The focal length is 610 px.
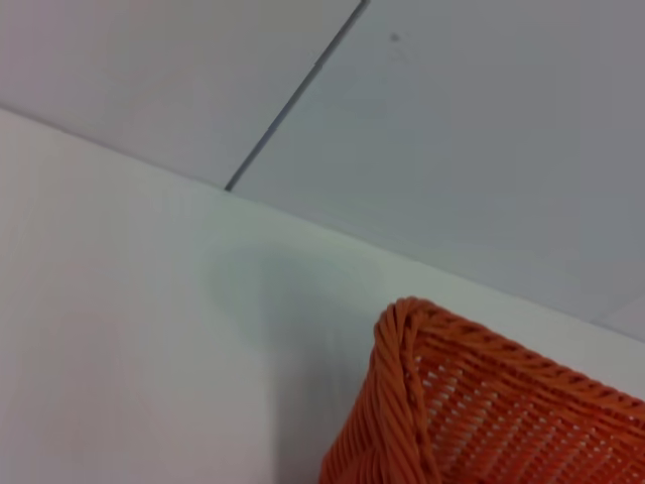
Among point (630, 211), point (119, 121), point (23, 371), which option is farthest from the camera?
point (630, 211)

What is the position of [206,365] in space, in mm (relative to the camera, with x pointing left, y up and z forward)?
(53, -59, 298)

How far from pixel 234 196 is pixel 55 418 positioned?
184 mm

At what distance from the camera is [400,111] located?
365 millimetres

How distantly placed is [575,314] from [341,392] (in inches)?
12.81

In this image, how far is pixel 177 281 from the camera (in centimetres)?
32.0

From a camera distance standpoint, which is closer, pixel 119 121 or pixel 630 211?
pixel 119 121

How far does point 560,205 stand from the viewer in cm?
44.8

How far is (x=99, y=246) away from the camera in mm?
305

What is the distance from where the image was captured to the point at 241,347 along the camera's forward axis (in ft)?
1.041

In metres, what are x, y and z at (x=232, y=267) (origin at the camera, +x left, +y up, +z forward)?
(0.048, -0.013, 0.351)

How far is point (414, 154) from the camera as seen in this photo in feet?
1.297

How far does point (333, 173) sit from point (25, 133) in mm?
179

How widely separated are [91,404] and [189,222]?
126 millimetres

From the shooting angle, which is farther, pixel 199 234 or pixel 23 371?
pixel 199 234

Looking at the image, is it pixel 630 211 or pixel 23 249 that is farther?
pixel 630 211

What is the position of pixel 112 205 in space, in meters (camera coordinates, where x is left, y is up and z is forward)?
(0.108, 0.021, 0.327)

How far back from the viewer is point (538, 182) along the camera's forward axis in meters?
0.427

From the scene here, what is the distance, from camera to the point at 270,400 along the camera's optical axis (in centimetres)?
30.7

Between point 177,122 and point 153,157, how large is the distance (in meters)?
0.030

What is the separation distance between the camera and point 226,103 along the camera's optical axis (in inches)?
13.46

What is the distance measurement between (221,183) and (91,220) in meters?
0.095

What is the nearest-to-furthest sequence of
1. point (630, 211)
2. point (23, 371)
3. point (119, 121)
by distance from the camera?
point (23, 371) → point (119, 121) → point (630, 211)
